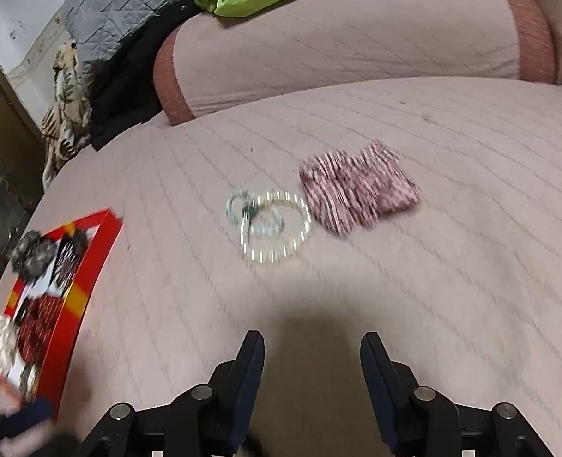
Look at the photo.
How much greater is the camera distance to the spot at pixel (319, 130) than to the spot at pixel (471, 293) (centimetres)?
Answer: 17.3 centimeters
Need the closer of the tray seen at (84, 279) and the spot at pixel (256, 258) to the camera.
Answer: the spot at pixel (256, 258)
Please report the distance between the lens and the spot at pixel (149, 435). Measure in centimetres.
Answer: 5.9 centimeters
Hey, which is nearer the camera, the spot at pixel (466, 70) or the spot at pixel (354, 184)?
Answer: the spot at pixel (354, 184)
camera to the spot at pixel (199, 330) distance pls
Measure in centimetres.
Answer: 19.6 centimeters
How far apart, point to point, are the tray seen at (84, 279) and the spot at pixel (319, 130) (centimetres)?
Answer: 31.9 centimeters
